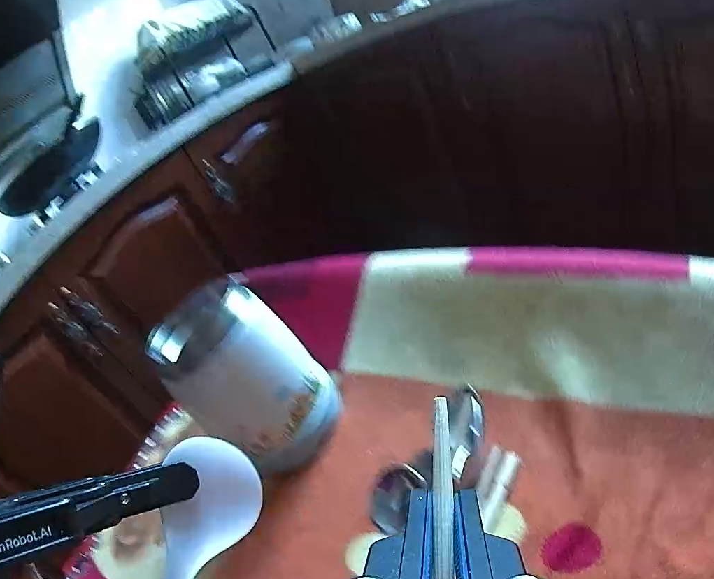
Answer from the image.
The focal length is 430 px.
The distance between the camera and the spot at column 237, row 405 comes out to 27.3 cm.
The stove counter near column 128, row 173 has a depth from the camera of 77.3 cm.
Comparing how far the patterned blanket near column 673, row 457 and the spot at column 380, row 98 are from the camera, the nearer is the patterned blanket near column 673, row 457.
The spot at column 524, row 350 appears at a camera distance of 26.8 cm.
